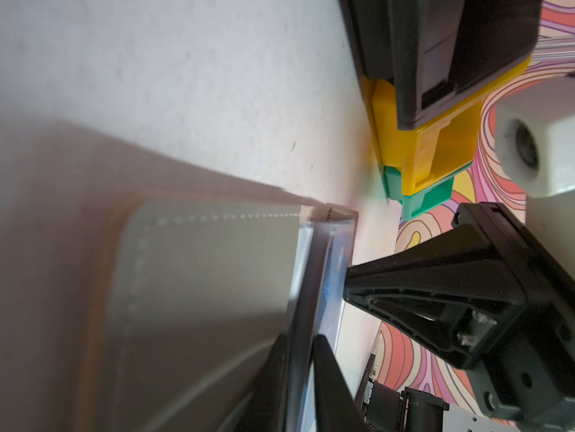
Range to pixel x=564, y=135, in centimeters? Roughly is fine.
7 cm
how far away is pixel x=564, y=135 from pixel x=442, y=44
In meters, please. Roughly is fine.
0.05 m
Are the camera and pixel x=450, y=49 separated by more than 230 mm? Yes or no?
no
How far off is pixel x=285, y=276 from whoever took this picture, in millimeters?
92 mm
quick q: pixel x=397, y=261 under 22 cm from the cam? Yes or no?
yes
